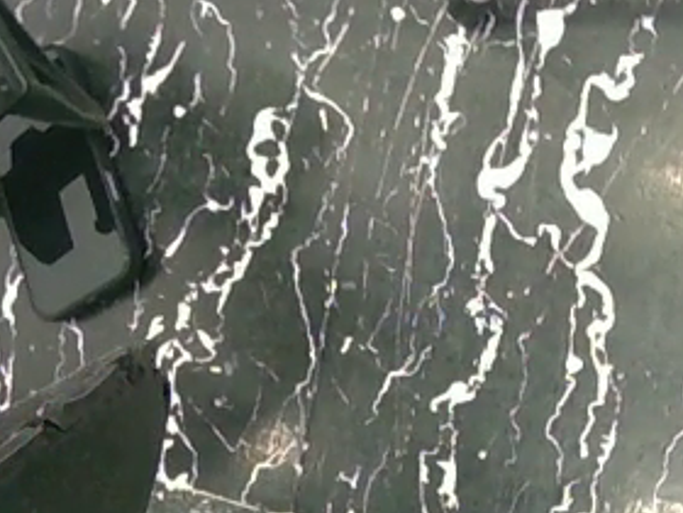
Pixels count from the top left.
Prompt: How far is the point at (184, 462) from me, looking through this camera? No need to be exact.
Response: 51 centimetres from the camera.

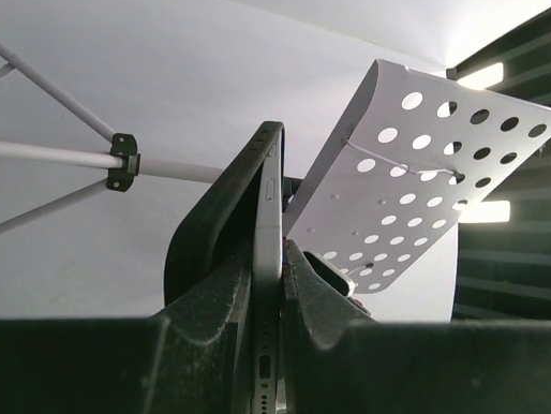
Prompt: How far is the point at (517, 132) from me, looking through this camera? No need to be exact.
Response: 45 centimetres from the camera.

